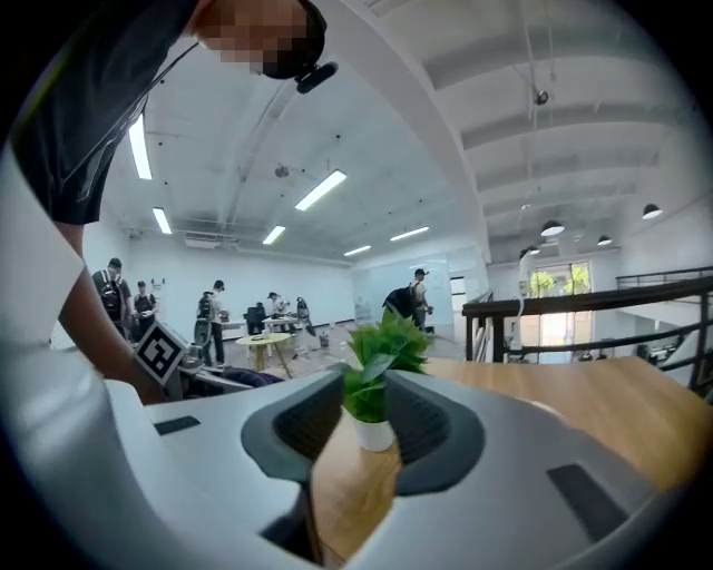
> Next, the distance between the plant at <381, 355> and pixel <363, 334>. Answer "absent" if you can't see it.
The real-world distance between the plant at <381, 355> and pixel <363, 334> is approximately 2.2 in.
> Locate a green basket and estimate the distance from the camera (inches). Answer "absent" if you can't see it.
absent
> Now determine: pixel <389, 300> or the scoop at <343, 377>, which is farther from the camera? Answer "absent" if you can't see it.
absent
